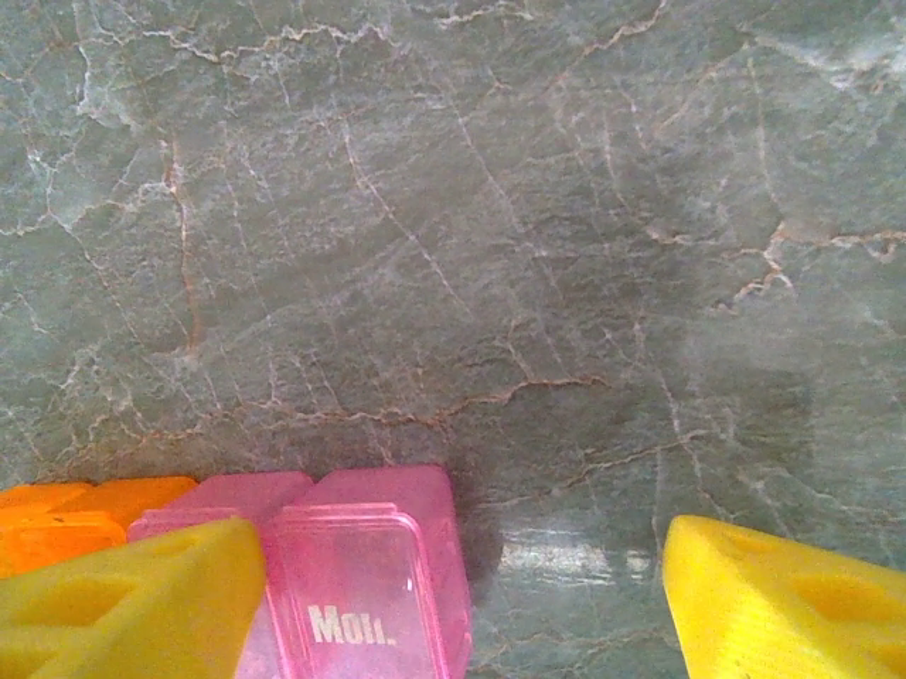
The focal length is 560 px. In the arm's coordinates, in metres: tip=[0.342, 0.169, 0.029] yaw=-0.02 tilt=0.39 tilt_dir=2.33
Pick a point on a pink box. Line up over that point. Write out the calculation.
Pink box: pixel (365, 572)
Going straight down, the gripper lands at: (460, 542)
Gap right in the picture ≈ -0.012 m
Gap up in the picture ≈ -0.001 m
Picture right, in the arm's axes = (cos(yaw), sin(yaw)) = (cos(-0.02), sin(-0.02)) = (1.000, -0.020)
Picture up, in the arm's axes = (-sin(yaw), cos(yaw)) = (0.020, 1.000)
Move = gap right × picture right + gap up × picture up = -0.012 × (1.000, -0.020) + (-0.001) × (0.020, 1.000) = (-0.012, -0.001) m
New position = tip + move = (0.342, 0.169) + (-0.012, -0.001) = (0.330, 0.168) m
Distance to move = √((-0.012)² + (-0.001)²) = 0.012 m
Already lined up (within 0.02 m)? 0.012 < 0.02, so yes
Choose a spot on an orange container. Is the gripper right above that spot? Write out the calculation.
Orange container: pixel (58, 522)
Going straight down, the gripper lands at: (460, 542)
Gap right in the picture ≈ -0.077 m
Gap up in the picture ≈ -0.003 m
Picture right, in the arm's axes = (cos(yaw), sin(yaw)) = (cos(-0.02), sin(-0.02)) = (1.000, -0.020)
Picture up, in the arm's axes = (-sin(yaw), cos(yaw)) = (0.020, 1.000)
Move = gap right × picture right + gap up × picture up = -0.077 × (1.000, -0.020) + (-0.003) × (0.020, 1.000) = (-0.077, -0.001) m
New position = tip + move = (0.342, 0.169) + (-0.077, -0.001) = (0.265, 0.168) m
Distance to move = √((-0.077)² + (-0.001)²) = 0.077 m
Lined up (within 0.02 m)? 0.077 ≥ 0.02, so no
